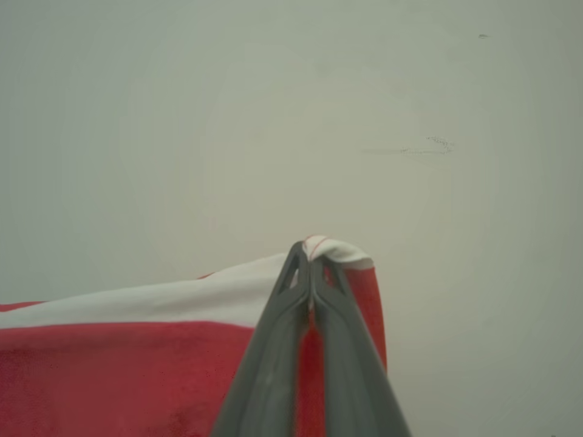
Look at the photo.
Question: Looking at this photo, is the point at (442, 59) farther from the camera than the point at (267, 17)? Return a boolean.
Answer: False

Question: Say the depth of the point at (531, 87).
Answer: 295 mm

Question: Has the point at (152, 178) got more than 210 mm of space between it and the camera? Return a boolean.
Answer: True

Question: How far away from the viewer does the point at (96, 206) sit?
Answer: 359 mm

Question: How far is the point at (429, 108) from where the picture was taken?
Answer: 326 mm

